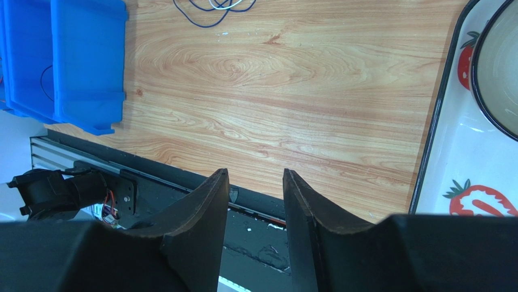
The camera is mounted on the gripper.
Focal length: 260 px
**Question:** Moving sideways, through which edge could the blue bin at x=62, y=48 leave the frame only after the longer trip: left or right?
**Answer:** right

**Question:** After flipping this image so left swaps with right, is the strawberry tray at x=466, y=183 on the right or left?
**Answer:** left

